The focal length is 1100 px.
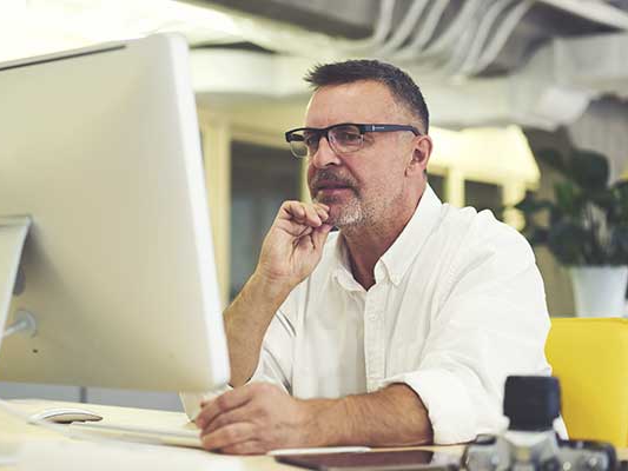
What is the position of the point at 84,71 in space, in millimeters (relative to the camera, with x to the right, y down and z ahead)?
(-294, -211, 1405)

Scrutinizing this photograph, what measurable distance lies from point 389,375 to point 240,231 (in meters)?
6.64

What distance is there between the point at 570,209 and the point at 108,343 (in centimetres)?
598

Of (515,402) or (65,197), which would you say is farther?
(65,197)

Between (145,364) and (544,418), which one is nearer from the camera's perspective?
(544,418)

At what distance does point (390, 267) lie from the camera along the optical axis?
216 centimetres

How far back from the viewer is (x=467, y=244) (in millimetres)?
2043

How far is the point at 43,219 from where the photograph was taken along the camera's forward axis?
146 cm

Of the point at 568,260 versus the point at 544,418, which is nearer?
the point at 544,418

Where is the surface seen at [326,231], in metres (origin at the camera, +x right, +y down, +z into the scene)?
(0.03, -0.01, 2.14)

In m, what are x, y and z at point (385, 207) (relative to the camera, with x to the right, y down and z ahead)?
(0.14, -0.06, 2.22)

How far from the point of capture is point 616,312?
262 inches

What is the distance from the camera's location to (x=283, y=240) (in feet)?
6.90

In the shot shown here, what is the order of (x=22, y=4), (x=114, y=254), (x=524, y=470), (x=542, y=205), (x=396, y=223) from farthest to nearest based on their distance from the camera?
(x=542, y=205) > (x=22, y=4) > (x=396, y=223) > (x=114, y=254) > (x=524, y=470)

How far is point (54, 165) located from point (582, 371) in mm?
1043

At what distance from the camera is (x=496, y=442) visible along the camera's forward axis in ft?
3.87

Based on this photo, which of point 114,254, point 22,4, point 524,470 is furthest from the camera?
point 22,4

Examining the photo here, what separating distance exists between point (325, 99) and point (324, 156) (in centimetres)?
12

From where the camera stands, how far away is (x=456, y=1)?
22.1ft

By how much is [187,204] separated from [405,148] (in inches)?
39.7

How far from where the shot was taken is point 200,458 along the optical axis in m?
1.44

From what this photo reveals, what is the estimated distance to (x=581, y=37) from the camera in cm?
776

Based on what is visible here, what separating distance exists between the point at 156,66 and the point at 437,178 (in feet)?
30.3
